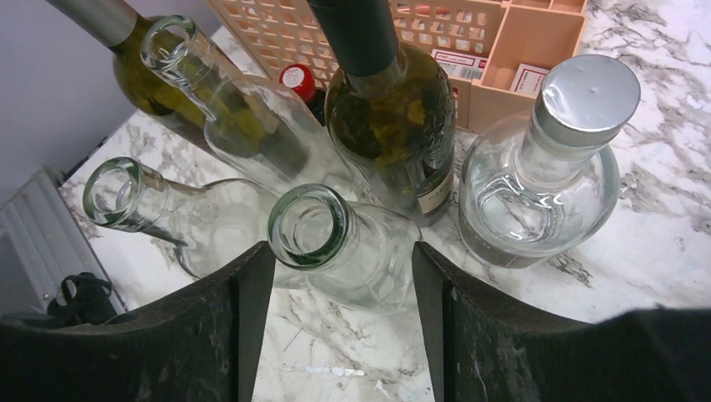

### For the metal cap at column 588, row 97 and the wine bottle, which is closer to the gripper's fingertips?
The metal cap.

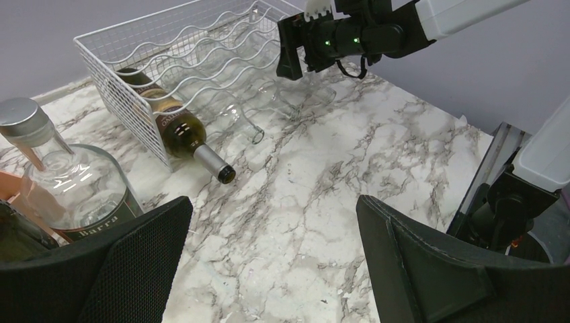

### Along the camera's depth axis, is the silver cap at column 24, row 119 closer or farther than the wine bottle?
Closer.

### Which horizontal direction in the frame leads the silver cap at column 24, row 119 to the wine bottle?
Right.

